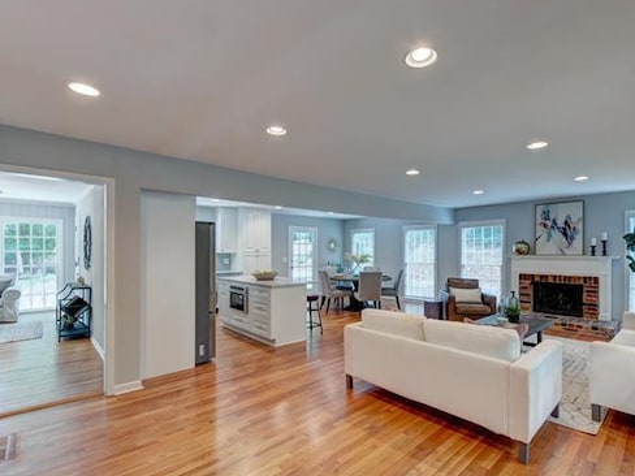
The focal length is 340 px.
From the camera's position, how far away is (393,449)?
2367 millimetres

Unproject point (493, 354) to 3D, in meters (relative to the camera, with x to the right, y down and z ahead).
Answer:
(1.31, 0.87, 2.42)

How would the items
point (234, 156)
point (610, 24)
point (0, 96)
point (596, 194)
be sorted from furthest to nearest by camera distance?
point (596, 194)
point (234, 156)
point (0, 96)
point (610, 24)

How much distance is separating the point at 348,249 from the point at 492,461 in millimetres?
8378

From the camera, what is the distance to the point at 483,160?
3.67 metres

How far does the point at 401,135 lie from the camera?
9.72ft

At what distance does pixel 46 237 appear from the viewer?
8173mm

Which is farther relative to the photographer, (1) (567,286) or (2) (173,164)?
(1) (567,286)

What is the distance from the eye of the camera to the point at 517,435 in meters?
2.17

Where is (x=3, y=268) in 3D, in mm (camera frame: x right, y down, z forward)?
(-6556, 653, 7702)

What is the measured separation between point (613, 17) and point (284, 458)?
3.01 metres

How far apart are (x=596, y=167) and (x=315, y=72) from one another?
3.83m

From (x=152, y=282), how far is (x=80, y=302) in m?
2.80

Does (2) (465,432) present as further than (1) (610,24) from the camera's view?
Yes

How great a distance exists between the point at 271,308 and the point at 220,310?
2237 millimetres

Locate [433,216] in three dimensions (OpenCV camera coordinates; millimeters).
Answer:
(2624, -475, 7427)

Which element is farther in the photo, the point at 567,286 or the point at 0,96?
the point at 567,286

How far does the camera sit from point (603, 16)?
53.5 inches

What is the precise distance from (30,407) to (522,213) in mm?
7989

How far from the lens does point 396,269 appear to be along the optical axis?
9.40 metres

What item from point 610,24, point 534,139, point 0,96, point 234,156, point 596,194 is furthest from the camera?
point 596,194

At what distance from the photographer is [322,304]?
760cm

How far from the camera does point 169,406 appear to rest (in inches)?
125
